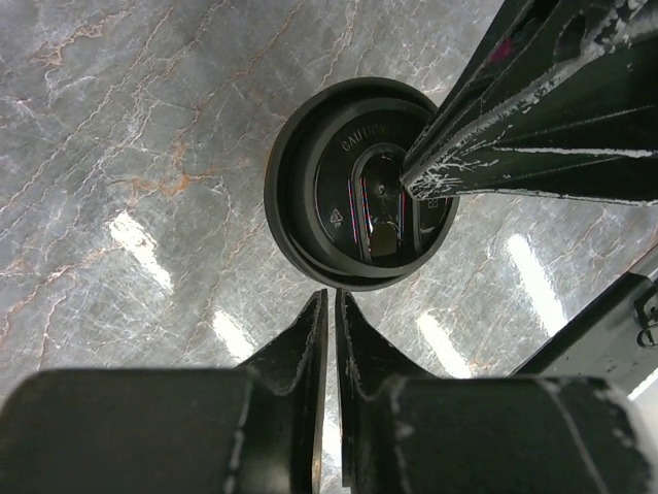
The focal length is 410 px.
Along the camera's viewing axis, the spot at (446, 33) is 26.1 centimeters out.
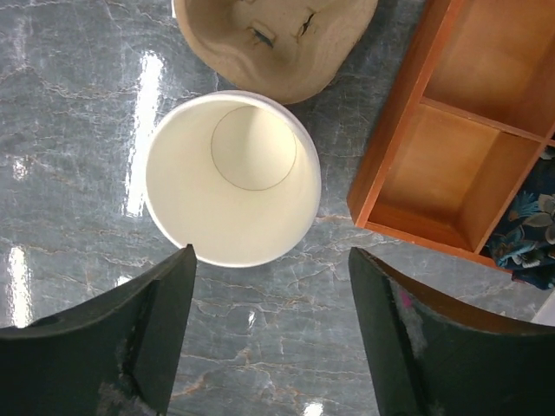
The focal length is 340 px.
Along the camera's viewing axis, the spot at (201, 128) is 21.1 centimeters out.
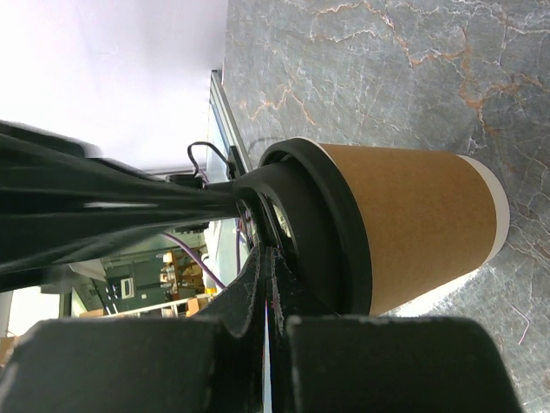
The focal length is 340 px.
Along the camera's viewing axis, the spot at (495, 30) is 15.1 centimeters out.
